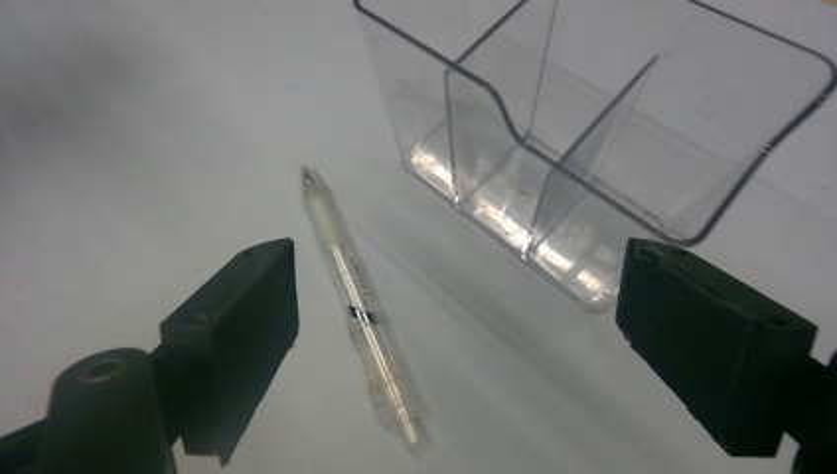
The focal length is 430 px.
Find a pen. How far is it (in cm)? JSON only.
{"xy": [387, 390], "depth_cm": 18.8}
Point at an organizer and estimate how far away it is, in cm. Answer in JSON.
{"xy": [595, 113], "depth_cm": 22.7}
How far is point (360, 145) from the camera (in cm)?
23.9
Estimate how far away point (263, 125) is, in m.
0.253
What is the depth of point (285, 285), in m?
0.091
